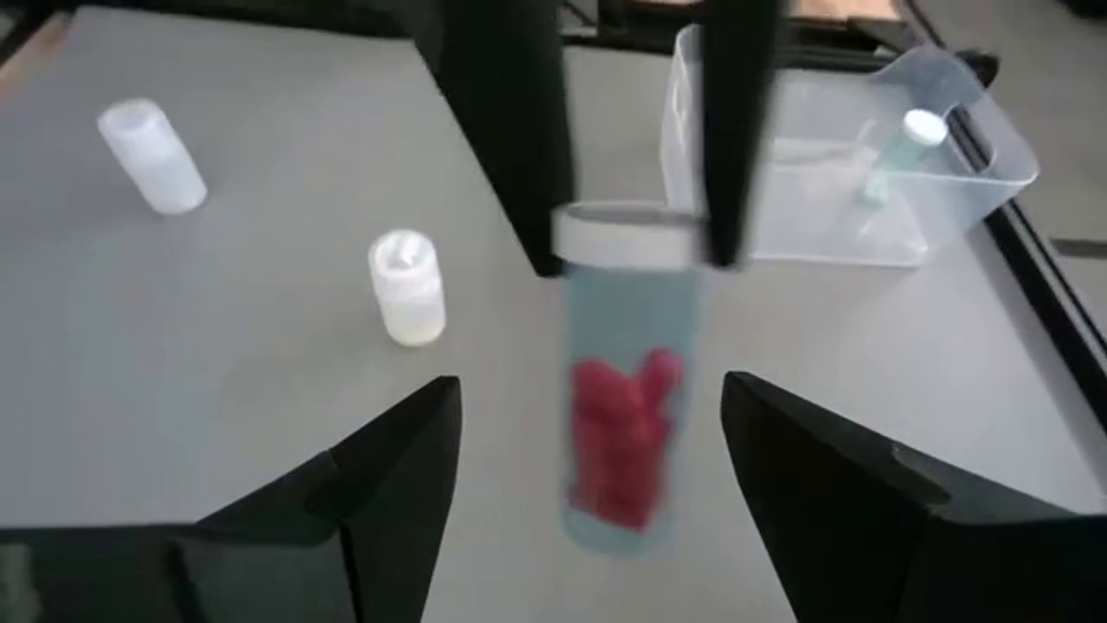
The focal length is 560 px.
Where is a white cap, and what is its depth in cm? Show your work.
Position in the image: (924, 127)
Endpoints: (905, 118), (946, 138)
Size in pixels = sqrt((946 - 905)**2 + (138 - 118)**2) = 46 px
Physical size ~ 2.7 cm
Distance from the camera = focal length * physical size / size in pixels = 560 * 2.7 / 46 = 32.9 cm
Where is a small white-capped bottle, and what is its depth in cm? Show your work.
Position in the image: (405, 274)
Endpoints: (376, 294), (440, 281)
Size in pixels = sqrt((440 - 376)**2 + (294 - 281)**2) = 65 px
Physical size ~ 3.2 cm
Distance from the camera = focal length * physical size / size in pixels = 560 * 3.2 / 65 = 27.6 cm
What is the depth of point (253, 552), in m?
0.04
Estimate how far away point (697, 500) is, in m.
0.27
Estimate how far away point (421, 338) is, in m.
0.30
